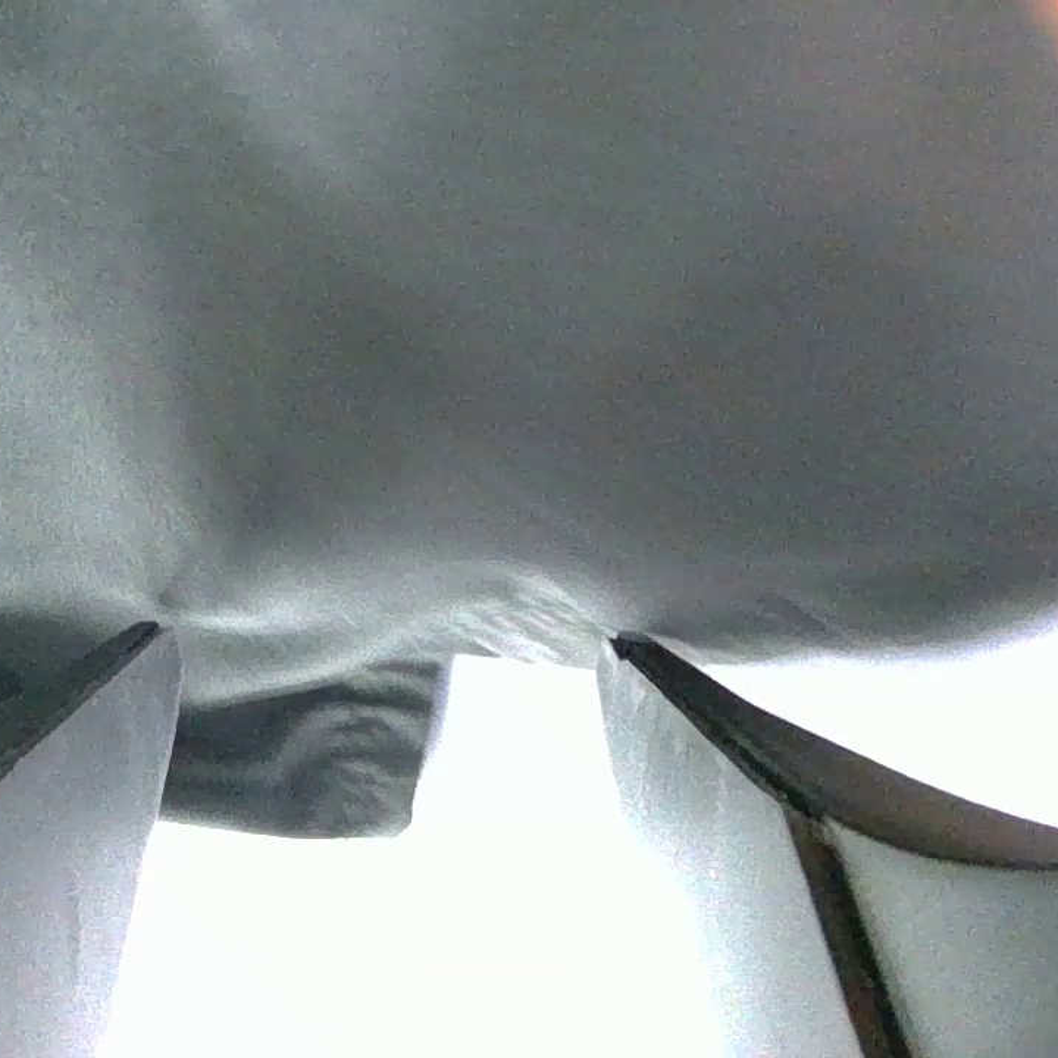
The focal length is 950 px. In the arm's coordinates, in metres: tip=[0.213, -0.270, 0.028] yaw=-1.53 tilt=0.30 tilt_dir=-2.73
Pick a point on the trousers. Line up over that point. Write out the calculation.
Trousers: pixel (346, 288)
Spot straight below the gripper: (384, 635)
Error right in the picture ≈ -0.001 m
Error up in the picture ≈ 0.064 m
Picture right, in the arm's axes = (cos(yaw), sin(yaw)) = (cos(-1.53), sin(-1.53)) = (0.041, -0.999)
Picture up, in the arm's axes = (-sin(yaw), cos(yaw)) = (0.999, 0.041)
Move = error right * picture right + error up * picture up = -0.001 * (0.041, -0.999) + 0.064 * (0.999, 0.041) = (0.064, 0.004) m
Goal = tip + move = (0.213, -0.270) + (0.064, 0.004) = (0.277, -0.266) m
Length of the move = sqrt(0.064^2 + 0.004^2) = 0.064 m
Lined up already (within 0.02 m)? 0.064 >= 0.02, so no
